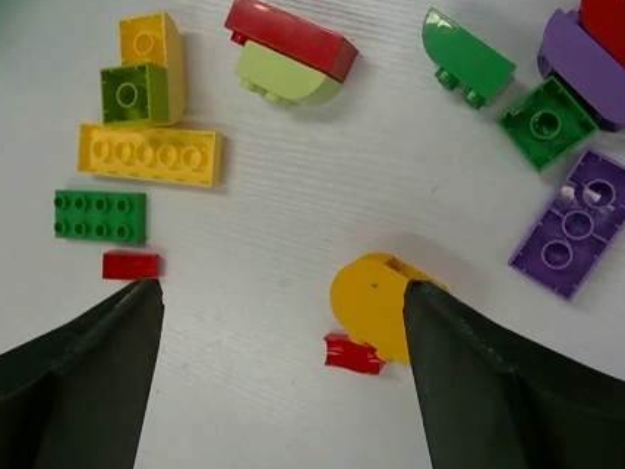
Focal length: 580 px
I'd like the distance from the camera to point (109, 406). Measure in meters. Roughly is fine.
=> 0.11 m
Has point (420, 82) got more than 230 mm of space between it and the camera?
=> yes
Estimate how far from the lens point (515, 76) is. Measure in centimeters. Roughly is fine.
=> 28 cm
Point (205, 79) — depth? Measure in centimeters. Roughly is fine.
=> 33 cm
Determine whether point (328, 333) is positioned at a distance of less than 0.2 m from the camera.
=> no
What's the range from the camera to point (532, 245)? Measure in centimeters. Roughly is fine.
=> 27 cm
